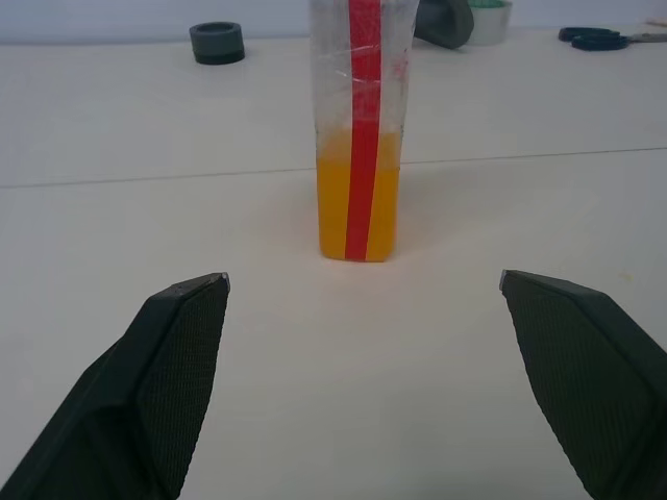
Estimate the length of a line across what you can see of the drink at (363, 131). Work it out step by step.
Real size ≈ 4.0 cm
Opposite edges: (315, 131), (402, 131)
Size in the image = 402 - 315 = 87 px
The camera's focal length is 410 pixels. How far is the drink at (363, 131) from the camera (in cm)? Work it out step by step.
Distance from the camera = focal length * real size / size in the image = 410 * 4.0 / 87 = 18.9 cm
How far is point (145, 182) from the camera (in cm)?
28.6
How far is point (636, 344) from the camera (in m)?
0.065
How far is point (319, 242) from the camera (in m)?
0.236
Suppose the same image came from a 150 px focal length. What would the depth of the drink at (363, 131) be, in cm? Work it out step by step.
Distance from the camera = focal length * real size / size in the image = 150 * 4.0 / 87 = 6.9 cm
